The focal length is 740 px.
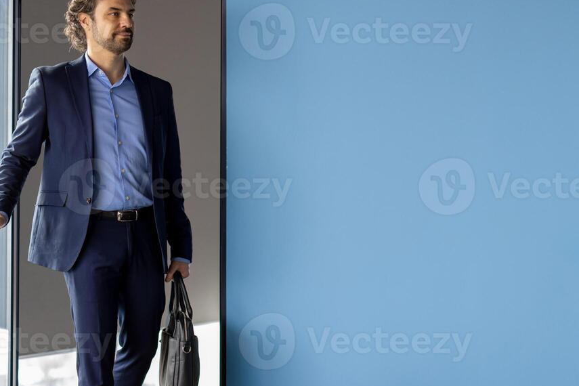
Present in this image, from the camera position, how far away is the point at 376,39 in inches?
96.5

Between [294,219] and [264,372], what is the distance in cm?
54

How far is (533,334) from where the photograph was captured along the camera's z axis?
2369 millimetres

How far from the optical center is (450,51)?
2.41 meters

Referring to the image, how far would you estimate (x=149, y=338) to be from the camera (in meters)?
2.51

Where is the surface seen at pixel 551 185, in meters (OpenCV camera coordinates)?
(0.85, -0.02, 2.36)

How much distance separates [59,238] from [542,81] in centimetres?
162

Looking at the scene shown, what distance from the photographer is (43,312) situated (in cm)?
341

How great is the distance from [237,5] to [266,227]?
2.48 feet

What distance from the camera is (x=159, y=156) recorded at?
2527 mm

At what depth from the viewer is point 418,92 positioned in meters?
2.43

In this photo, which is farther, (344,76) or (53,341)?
(53,341)

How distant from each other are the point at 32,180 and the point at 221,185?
127cm

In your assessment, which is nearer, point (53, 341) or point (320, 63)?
point (320, 63)

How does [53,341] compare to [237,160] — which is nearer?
[237,160]

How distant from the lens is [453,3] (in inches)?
94.8

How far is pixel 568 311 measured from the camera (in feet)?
7.72

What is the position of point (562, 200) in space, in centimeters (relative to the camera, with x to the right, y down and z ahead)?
(88, 3, 236)

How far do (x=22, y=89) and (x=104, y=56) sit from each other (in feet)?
3.24

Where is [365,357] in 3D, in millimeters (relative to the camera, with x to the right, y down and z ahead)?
(255, 555, 2461)

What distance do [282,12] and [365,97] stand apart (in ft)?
1.31
